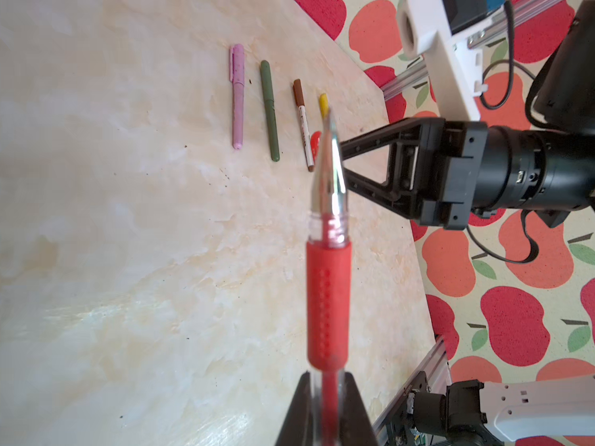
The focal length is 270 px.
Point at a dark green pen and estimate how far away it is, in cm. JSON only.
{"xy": [263, 65], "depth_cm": 37.3}
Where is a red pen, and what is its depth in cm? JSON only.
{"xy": [327, 380], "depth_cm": 6.6}
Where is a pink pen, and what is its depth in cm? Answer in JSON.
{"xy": [237, 50], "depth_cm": 33.6}
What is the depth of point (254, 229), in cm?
31.0
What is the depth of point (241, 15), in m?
0.372
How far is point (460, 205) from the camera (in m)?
0.172
